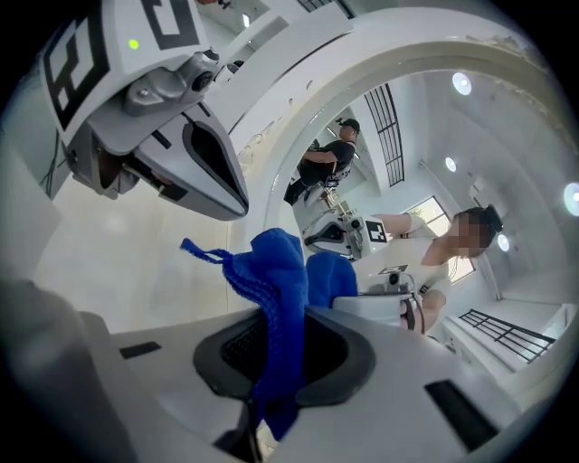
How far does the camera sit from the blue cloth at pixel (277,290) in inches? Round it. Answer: Approx. 3 inches
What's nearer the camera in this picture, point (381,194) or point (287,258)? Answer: Point (287,258)
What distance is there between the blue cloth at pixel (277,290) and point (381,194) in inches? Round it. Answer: Approx. 270 inches
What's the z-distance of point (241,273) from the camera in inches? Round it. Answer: Approx. 4 inches
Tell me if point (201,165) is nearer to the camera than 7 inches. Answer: Yes
